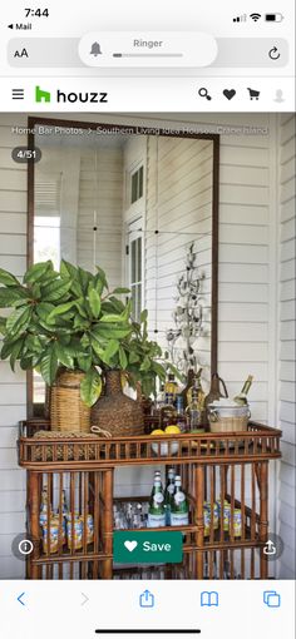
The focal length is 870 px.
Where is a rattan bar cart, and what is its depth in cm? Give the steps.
Pixel: (200, 480)
Opposite edges: (29, 498), (267, 503)
Size in pixels = sqrt((267 - 29)**2 + (503 - 498)**2) = 238 px
True size ~ 121.0 cm
Distance = focal length * true size / size in pixels = 870 * 121.0 / 238 = 442.3 cm
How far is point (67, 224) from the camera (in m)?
4.552
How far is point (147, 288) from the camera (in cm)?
458.8
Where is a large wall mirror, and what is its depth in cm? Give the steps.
Pixel: (133, 223)
Opposite edges: (65, 120), (216, 366)
Size in pixels = sqrt((216 - 65)**2 + (366 - 120)**2) = 289 px
True size ~ 152.8 cm
Distance = focal length * true size / size in pixels = 870 * 152.8 / 289 = 460.0 cm
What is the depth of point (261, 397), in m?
4.531
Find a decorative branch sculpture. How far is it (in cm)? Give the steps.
Pixel: (187, 316)
Opposite edges: (182, 371), (193, 242)
Size in pixels = sqrt((193 - 182)**2 + (371 - 242)**2) = 129 px
True size ~ 70.6 cm
Distance = focal length * true size / size in pixels = 870 * 70.6 / 129 = 476.1 cm
